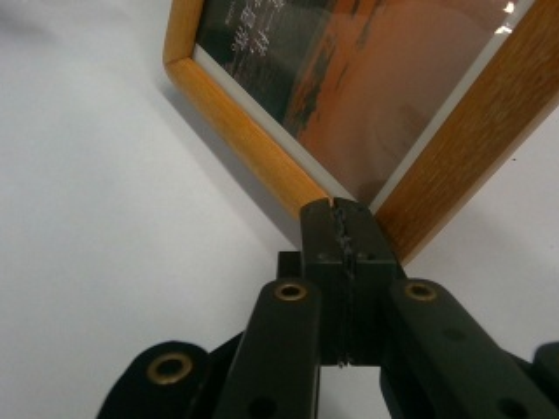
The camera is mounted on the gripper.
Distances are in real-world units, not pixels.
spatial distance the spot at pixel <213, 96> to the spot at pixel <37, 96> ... 7.9 centimetres
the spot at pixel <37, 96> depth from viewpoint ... 16.0 centimetres
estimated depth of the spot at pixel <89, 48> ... 17.6 centimetres
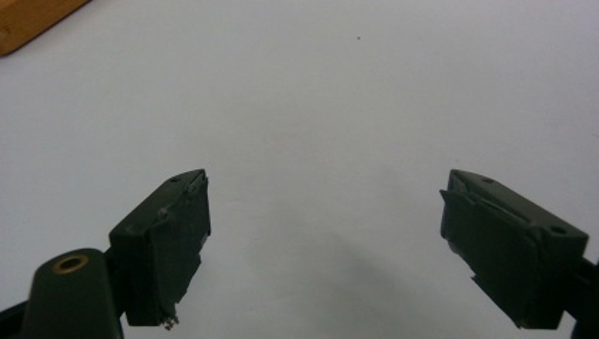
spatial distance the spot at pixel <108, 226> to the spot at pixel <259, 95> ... 9.8 centimetres
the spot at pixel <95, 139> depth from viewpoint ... 14.7 centimetres
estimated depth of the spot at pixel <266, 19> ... 21.2 centimetres
